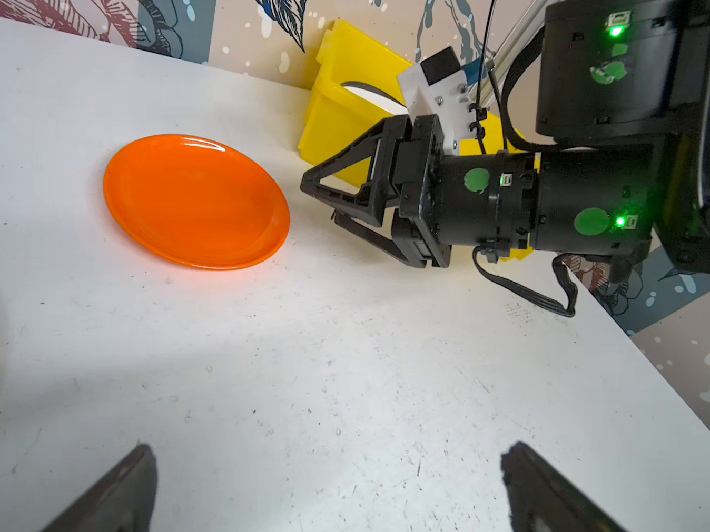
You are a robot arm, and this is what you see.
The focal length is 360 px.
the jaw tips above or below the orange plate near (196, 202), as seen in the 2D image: Below.
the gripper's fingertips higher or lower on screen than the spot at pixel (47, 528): Higher.
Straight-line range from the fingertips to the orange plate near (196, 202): 268 mm.
